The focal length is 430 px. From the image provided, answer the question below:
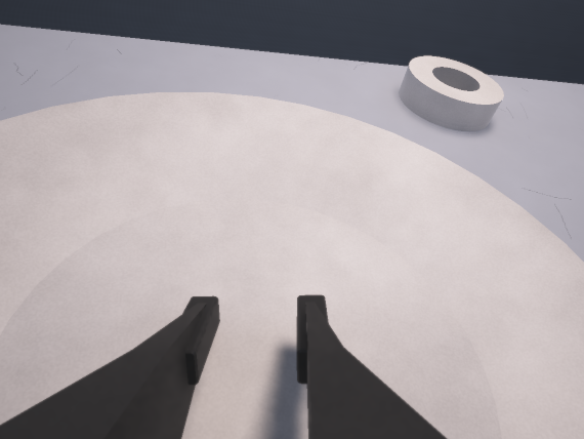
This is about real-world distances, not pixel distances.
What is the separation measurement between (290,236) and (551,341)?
9.9 centimetres

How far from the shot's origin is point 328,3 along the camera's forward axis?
563 mm

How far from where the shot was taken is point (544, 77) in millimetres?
719

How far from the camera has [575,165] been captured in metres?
0.267

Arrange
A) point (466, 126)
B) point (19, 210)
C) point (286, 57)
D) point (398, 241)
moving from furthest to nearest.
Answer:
1. point (286, 57)
2. point (466, 126)
3. point (398, 241)
4. point (19, 210)

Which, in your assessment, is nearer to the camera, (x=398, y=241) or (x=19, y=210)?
(x=19, y=210)

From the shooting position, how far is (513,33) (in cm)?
64.8

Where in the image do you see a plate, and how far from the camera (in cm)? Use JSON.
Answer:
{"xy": [265, 234], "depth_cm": 16.8}

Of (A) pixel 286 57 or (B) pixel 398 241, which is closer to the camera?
(B) pixel 398 241

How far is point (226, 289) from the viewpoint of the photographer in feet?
0.480

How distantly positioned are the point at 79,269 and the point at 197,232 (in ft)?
0.135

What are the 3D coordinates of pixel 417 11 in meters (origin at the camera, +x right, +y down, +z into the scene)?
(0.172, -0.284, 0.595)

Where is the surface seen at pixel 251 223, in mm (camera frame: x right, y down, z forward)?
(-16, 1, 171)

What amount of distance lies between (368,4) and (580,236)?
46.5cm

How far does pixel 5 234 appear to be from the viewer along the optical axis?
139 millimetres

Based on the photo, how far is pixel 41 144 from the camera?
0.161 m

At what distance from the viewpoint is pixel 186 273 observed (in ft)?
0.486

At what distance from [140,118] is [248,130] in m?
0.046
